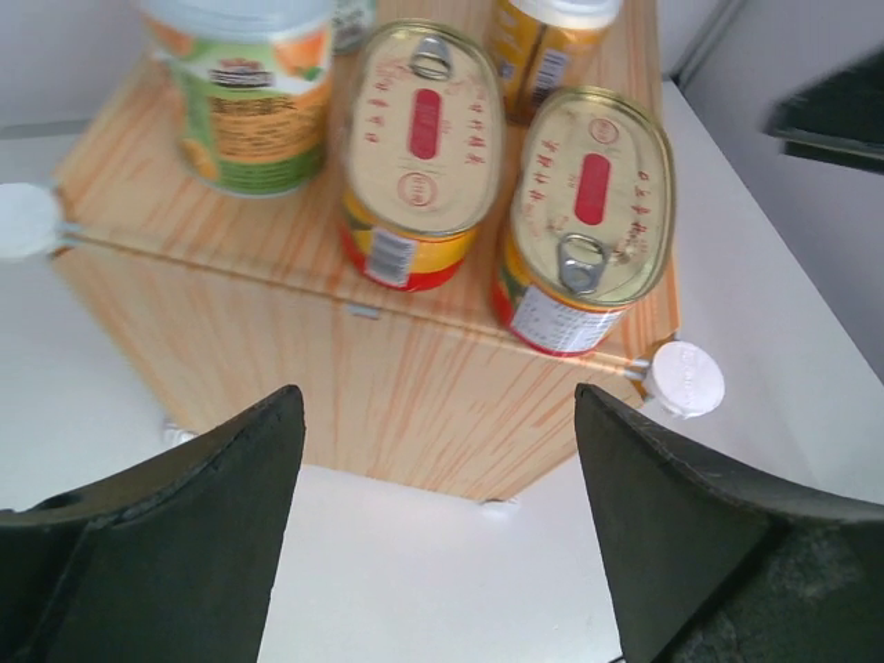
Q1. The tin at pixel (584, 252): how wide?
A1. roughly 69 mm

Q2. Looking at this photo, what's the depth of the tin at pixel (584, 252)?
A2. roughly 220 mm

